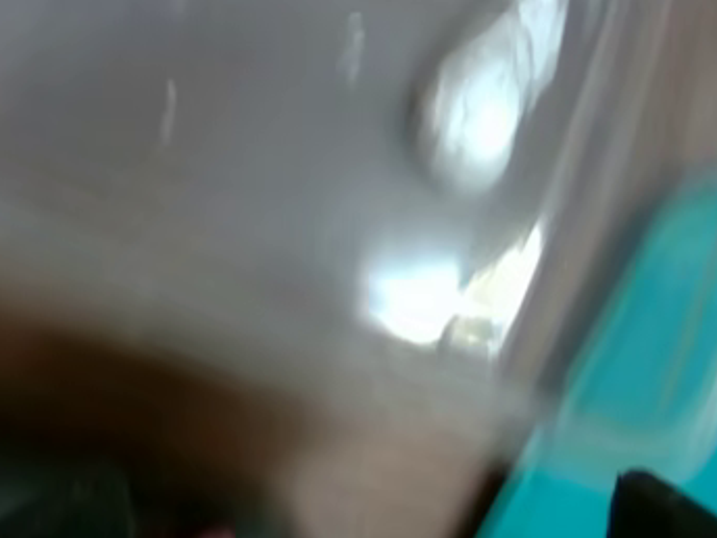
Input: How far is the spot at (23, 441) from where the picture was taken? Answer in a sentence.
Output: From the look of it, the spot at (23, 441) is 0.222 m from the camera.
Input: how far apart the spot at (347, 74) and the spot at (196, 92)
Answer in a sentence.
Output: The spot at (347, 74) and the spot at (196, 92) sit about 0.051 m from each other.
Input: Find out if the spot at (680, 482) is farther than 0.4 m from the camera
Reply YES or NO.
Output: NO
